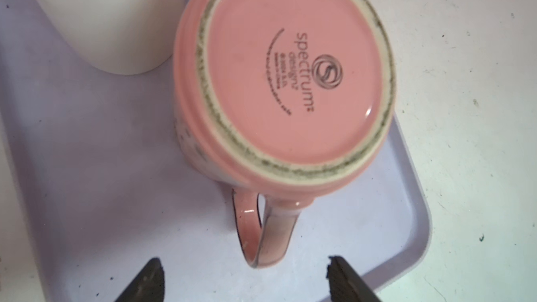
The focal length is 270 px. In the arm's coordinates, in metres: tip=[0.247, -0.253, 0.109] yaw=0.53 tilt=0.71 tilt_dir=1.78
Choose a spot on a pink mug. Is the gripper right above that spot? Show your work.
Pink mug: pixel (288, 66)
Where the gripper would land: (207, 229)
Error right in the picture ≈ 0.011 m
Error up in the picture ≈ 0.068 m
Picture right, in the arm's axes = (cos(yaw), sin(yaw)) = (cos(0.53), sin(0.53)) = (0.863, 0.506)
Picture up, in the arm's axes = (-sin(yaw), cos(yaw)) = (-0.506, 0.863)
Move = error right × picture right + error up × picture up = 0.011 × (0.863, 0.506) + 0.068 × (-0.506, 0.863) = (-0.025, 0.064) m
Goal = tip + move = (0.247, -0.253) + (-0.025, 0.064) = (0.222, -0.189) m
Length of the move = √((-0.025)² + 0.064²) = 0.069 m
Lined up (within 0.02 m)? 0.069 ≥ 0.02, so no
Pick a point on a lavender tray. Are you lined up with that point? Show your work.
Lavender tray: pixel (110, 218)
Where the gripper would land: (207, 229)
Error right in the picture ≈ -0.063 m
Error up in the picture ≈ 0.009 m
Picture right, in the arm's axes = (cos(yaw), sin(yaw)) = (cos(0.53), sin(0.53)) = (0.863, 0.506)
Picture up, in the arm's axes = (-sin(yaw), cos(yaw)) = (-0.506, 0.863)
Move = error right × picture right + error up × picture up = -0.063 × (0.863, 0.506) + 0.009 × (-0.506, 0.863) = (-0.059, -0.024) m
Goal = tip + move = (0.247, -0.253) + (-0.059, -0.024) = (0.188, -0.277) m
Length of the move = √((-0.059)² + (-0.024)²) = 0.064 m
Lined up (within 0.02 m)? 0.064 ≥ 0.02, so no
